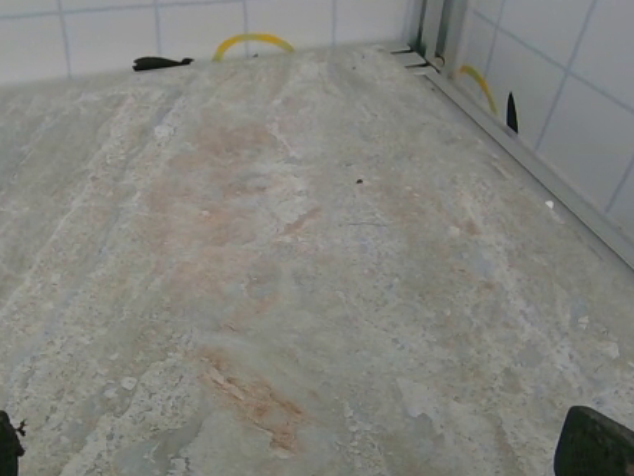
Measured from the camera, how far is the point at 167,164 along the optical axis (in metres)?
0.326

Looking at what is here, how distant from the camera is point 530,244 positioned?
286 millimetres

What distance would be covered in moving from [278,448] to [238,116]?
0.235 m

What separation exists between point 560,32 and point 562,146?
0.079m

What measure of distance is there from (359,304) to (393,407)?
0.171ft

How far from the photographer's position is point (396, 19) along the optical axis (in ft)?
1.676

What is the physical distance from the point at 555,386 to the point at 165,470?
0.150m

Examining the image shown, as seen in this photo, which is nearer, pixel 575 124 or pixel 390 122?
pixel 390 122

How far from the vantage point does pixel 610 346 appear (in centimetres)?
24.0

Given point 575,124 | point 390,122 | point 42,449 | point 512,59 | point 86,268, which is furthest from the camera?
point 512,59

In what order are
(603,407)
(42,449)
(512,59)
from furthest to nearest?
(512,59)
(603,407)
(42,449)

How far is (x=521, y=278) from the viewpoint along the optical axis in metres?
0.268

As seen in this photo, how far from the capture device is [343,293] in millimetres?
255

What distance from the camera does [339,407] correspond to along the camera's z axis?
211mm

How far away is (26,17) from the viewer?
409 mm

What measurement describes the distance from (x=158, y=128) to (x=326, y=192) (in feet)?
0.414

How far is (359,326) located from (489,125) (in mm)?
227

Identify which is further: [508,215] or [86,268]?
[508,215]

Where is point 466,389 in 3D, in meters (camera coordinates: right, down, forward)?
(0.057, 0.058, 0.221)

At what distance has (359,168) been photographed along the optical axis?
13.03 inches

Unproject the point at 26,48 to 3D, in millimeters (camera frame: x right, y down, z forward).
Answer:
(-228, -150, 422)

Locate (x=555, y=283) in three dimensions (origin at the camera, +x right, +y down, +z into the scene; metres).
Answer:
(0.109, 0.021, 0.266)

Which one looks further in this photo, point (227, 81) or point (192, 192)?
point (227, 81)
